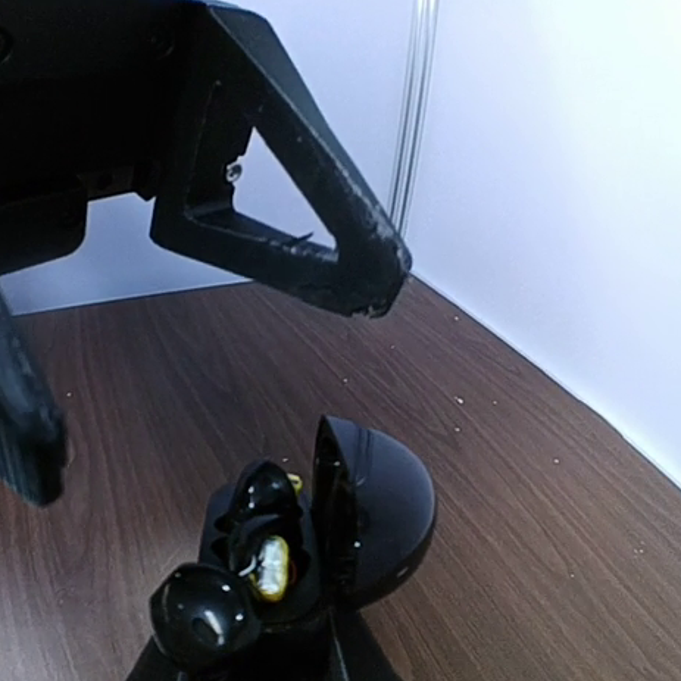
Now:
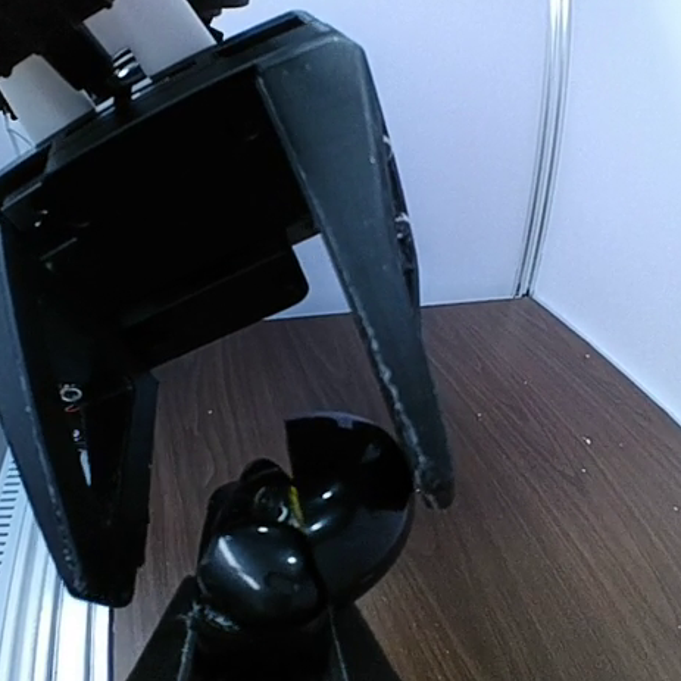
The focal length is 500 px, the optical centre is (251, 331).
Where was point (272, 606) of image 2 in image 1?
on the gripper
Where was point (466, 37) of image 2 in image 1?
[330, 9]
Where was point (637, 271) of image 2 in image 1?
[504, 234]
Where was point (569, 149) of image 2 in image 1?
[434, 118]
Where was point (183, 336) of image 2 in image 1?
moved
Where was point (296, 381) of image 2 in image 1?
[155, 358]
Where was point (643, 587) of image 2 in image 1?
[530, 540]
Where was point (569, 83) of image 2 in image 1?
[435, 54]
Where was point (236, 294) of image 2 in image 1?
moved
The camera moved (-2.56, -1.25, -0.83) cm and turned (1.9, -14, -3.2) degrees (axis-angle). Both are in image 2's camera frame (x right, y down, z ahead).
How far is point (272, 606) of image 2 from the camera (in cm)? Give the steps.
In image 1: it moves with the camera, so can't triangulate
Depth ≈ 6.7 cm
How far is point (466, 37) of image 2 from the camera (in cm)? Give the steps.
In image 1: (330, 9)
Lens distortion: too large to triangulate
Depth ≈ 63.1 cm
